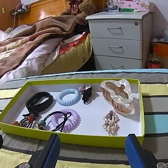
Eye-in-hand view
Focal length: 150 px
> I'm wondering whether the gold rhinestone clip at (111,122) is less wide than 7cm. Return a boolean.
True
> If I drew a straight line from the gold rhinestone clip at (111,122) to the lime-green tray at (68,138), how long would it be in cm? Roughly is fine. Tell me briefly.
8cm
